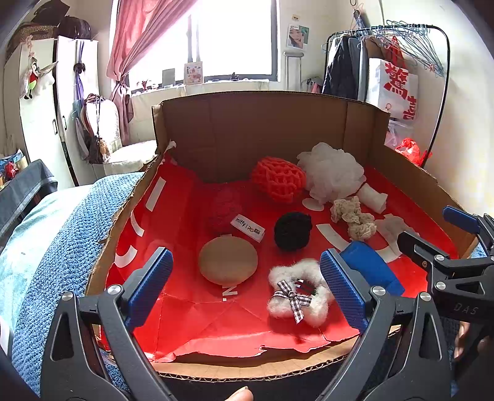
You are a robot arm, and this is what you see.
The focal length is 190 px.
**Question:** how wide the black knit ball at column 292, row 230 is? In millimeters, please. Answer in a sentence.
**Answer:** Width-wise, the black knit ball at column 292, row 230 comes in at 35 millimeters.

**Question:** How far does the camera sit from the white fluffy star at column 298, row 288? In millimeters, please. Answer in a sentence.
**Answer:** The depth of the white fluffy star at column 298, row 288 is 130 millimeters.

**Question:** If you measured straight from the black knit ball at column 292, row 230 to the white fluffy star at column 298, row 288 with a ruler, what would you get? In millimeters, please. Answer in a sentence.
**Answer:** The Euclidean distance from the black knit ball at column 292, row 230 to the white fluffy star at column 298, row 288 measures 54 millimeters.

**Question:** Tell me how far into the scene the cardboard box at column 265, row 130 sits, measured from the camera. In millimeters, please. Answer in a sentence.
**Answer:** The z-distance from the camera to the cardboard box at column 265, row 130 is 257 millimeters.

